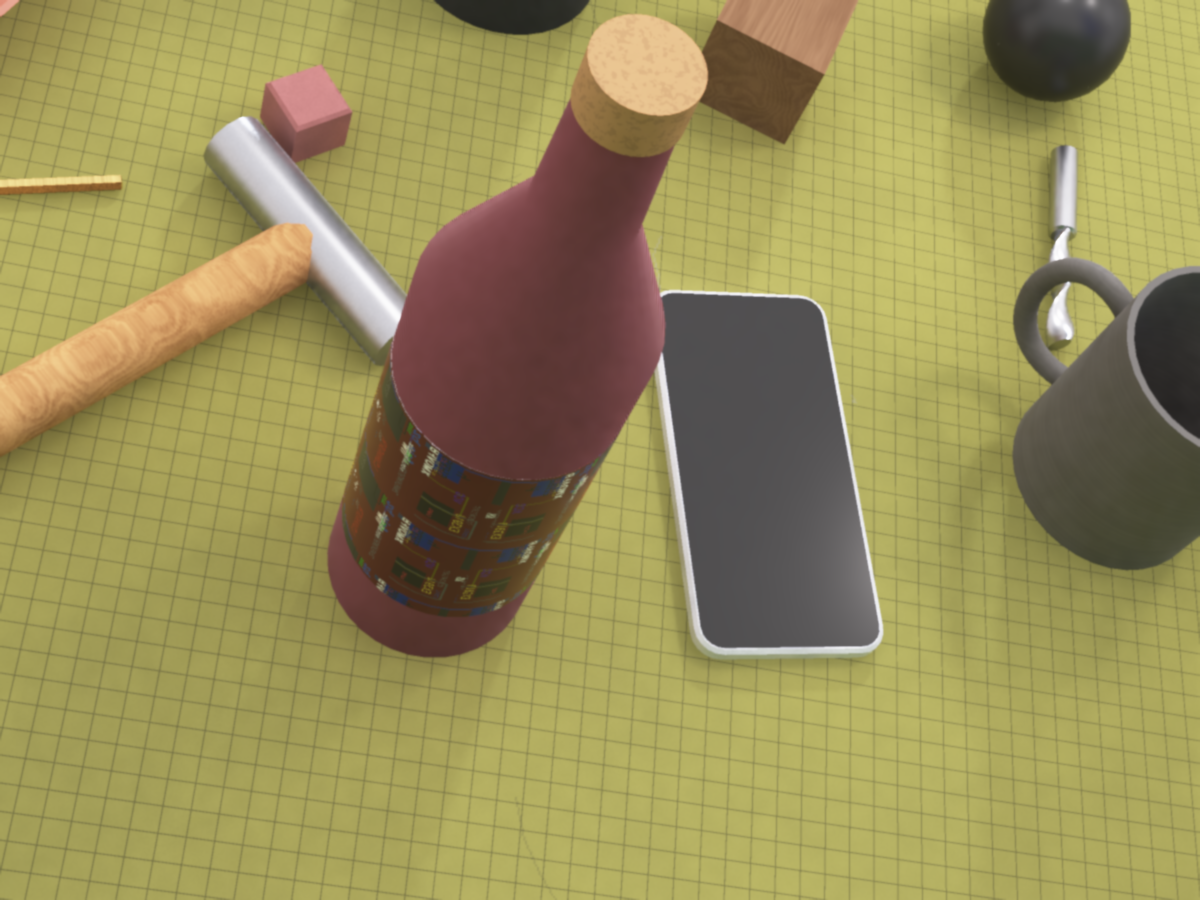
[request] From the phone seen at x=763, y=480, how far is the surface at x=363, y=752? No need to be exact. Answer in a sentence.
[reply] The actual distance between the phone seen at x=763, y=480 and the surface at x=363, y=752 is close to 20 cm.
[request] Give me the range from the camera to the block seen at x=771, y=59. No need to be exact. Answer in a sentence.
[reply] The distance from the camera to the block seen at x=771, y=59 is 82 cm.
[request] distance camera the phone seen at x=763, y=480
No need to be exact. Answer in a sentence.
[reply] The distance from the camera to the phone seen at x=763, y=480 is 76 cm.
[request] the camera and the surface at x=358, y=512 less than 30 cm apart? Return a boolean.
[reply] false
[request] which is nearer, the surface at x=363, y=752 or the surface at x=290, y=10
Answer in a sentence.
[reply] Of the two, the surface at x=363, y=752 and the surface at x=290, y=10, the one nearest the camera is the surface at x=363, y=752.
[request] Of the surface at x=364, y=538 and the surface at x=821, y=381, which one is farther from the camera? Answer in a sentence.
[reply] From the camera's viewpoint, the farther of the surface at x=821, y=381 and the surface at x=364, y=538 is the surface at x=821, y=381.
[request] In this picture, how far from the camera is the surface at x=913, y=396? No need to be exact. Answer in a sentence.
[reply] From where the picture was taken, the surface at x=913, y=396 is about 81 cm away.
